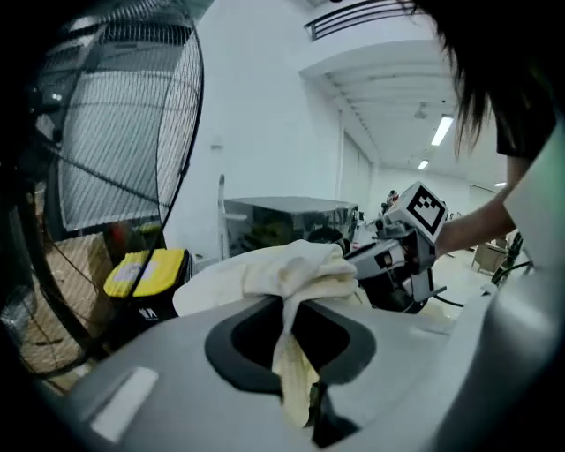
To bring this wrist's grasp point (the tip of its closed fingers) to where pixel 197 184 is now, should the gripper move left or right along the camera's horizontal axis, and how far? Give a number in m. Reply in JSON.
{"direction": "left", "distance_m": 0.557}

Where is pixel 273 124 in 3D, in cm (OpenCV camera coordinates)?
(-9.4, -90.0, 100.3)

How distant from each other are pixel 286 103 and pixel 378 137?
3.16m

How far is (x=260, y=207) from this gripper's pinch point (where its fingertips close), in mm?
331

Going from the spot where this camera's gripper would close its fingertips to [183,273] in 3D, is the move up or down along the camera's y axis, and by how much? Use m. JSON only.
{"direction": "down", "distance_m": 0.190}

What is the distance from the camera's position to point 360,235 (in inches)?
69.36

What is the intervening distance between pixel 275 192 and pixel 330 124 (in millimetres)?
1502

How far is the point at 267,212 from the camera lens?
38.6 cm

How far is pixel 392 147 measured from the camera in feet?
9.74

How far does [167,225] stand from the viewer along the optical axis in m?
0.65

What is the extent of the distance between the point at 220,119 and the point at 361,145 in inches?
144.56

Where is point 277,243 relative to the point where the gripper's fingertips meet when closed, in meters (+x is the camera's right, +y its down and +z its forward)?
(-0.026, -0.006, 0.267)

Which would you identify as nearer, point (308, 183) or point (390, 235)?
point (390, 235)

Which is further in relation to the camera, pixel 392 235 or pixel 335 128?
pixel 335 128

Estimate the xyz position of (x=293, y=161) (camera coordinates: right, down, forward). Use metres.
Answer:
(0.099, -0.676, 1.283)

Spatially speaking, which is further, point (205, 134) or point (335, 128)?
point (335, 128)

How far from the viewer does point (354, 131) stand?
2.34 m

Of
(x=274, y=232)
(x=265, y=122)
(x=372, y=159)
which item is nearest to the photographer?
(x=274, y=232)

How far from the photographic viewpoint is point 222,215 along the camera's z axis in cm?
43.7

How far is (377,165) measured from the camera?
14.275ft

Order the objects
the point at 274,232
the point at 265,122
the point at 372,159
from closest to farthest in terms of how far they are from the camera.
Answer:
the point at 274,232 → the point at 265,122 → the point at 372,159

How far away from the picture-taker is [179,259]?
59.4cm

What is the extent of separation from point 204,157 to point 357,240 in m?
1.90

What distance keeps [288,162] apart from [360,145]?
3023 millimetres

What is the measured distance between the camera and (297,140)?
125.4 centimetres

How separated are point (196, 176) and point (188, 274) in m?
0.61

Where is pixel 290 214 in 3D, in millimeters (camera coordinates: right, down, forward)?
(15, -29, 326)
